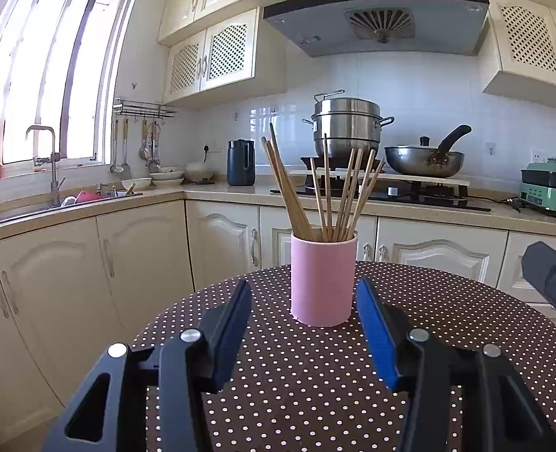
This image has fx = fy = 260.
(1) For this image, determine the depth of the surface at <141, 162>. I need it in inches.
Solution: The surface at <141, 162> sits 56.3 inches from the camera.
(2) Range to the surface at <153, 84>? I need it in inches.
Solution: The surface at <153, 84> has a depth from the camera of 53.9 inches.
(3) Find the distance between the surface at <269, 299> and the camera. I need it in inches.
Solution: From the viewpoint of this photo, the surface at <269, 299> is 14.8 inches away.
(4) In terms of depth, which comes first from the camera: the surface at <278, 83> or the surface at <439, 113>?
Solution: The surface at <278, 83> and the surface at <439, 113> differ in depth, and the closer of them is the surface at <439, 113>.
(5) distance camera the surface at <355, 383>
I need it in inches.
Solution: Looking through the camera, the surface at <355, 383> is about 8.0 inches away.
(6) Between the surface at <355, 383> and the surface at <269, 299>, how far is it? I need it in inches.
Solution: The surface at <355, 383> lies at a distance from the surface at <269, 299> of about 7.7 inches.
